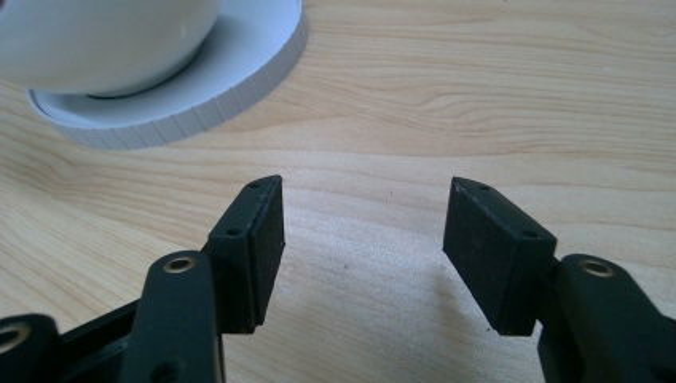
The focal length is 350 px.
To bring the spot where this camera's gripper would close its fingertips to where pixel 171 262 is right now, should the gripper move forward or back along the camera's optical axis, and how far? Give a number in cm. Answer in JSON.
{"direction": "back", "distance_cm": 4.6}

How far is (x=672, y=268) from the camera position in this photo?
11.0 centimetres

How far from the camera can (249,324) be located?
0.075 meters

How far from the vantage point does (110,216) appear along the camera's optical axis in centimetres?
15.2

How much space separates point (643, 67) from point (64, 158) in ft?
0.940

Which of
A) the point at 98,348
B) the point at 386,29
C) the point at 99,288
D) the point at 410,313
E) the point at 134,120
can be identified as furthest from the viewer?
the point at 386,29

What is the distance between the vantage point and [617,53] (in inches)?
6.62

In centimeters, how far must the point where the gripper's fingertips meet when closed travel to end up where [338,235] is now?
2.3

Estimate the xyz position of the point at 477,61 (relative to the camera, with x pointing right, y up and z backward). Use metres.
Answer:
(0.072, 0.067, -0.178)

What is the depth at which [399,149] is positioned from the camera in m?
0.151

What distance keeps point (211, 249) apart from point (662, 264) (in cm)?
13.7

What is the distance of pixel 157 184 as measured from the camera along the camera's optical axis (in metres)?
0.158

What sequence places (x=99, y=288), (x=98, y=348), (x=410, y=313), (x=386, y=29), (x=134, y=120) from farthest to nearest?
(x=386, y=29)
(x=134, y=120)
(x=99, y=288)
(x=410, y=313)
(x=98, y=348)

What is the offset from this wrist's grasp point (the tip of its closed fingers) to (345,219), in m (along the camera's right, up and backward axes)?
(-0.006, -0.004, -0.022)

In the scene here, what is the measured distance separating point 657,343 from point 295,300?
9.4 centimetres

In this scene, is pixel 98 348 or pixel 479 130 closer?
pixel 98 348

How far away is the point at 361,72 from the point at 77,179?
0.498 ft

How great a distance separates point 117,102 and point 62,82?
1.19 inches

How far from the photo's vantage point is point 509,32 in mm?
188

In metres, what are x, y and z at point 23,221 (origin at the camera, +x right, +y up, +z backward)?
(-0.144, -0.014, -0.157)

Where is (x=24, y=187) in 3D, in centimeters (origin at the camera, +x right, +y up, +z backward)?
(-15.4, 0.2, -17.0)

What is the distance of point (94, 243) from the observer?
14.4cm

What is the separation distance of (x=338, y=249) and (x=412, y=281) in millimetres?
28

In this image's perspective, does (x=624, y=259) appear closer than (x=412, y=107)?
Yes

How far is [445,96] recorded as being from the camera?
16.6 centimetres

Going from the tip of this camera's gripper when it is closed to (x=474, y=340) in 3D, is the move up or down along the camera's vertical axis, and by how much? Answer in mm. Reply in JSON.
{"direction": "down", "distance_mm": 39}
